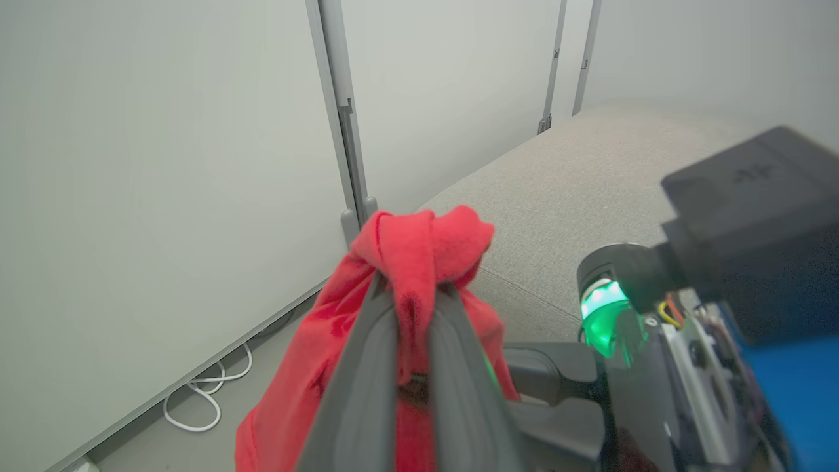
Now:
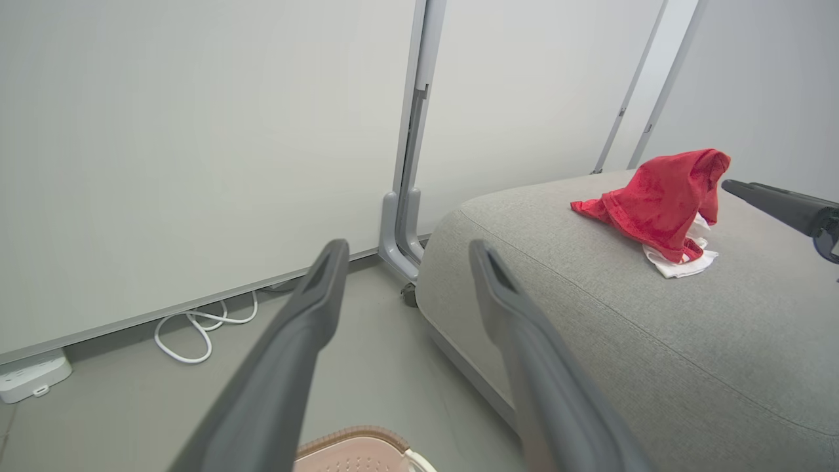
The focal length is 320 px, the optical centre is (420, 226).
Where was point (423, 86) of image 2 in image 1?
[346, 102]
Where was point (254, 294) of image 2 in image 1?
[246, 345]
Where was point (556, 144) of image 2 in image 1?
[498, 107]
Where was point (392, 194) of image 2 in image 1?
[348, 211]
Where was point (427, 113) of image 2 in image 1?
[358, 125]
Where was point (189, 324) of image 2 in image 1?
[192, 392]
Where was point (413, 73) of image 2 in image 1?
[331, 92]
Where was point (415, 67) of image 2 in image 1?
[330, 85]
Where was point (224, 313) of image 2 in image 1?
[222, 372]
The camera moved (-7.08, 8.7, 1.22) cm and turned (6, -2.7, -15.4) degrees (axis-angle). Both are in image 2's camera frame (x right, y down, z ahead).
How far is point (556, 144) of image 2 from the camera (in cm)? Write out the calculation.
Same point in image 1: (498, 107)
Lens distortion: small
Corrected for the turn = (498, 107) rotated by (-6, 2.7, 15.4) degrees = (536, 168)
Parallax in y = 168 - 144 = 24 px
Pixels from centre = 168 - 226 = -58 px
Depth = (focal length × move down - pixels from centre × move ahead) / parallax = (320 × 8.7 - (-58) × 1.22) / 24 = (2784 - (-70.76)) / 24 = 2854.76 / 24 = 118.9 cm
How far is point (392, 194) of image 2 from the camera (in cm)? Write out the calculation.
Same point in image 1: (348, 211)
Lens distortion: small
Corrected for the turn = (348, 211) rotated by (-6, 2.7, 15.4) degrees = (366, 228)
Parallax in y = 228 - 194 = 34 px
Pixels from centre = 228 - 226 = 2 px
Depth = (focal length × move down - pixels from centre × move ahead) / parallax = (320 × 8.7 - 2 × 1.22) / 34 = (2784 - 2.44) / 34 = 2781.56 / 34 = 81.8 cm
